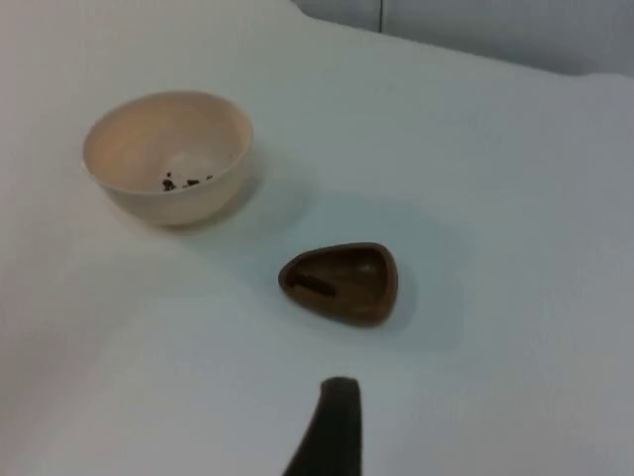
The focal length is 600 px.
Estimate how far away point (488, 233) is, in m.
0.535
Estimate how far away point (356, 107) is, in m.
0.670
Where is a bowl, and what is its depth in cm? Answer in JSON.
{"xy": [169, 155], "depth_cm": 59.4}
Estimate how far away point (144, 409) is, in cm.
43.1
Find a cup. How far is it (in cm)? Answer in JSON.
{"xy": [342, 283], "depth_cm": 49.5}
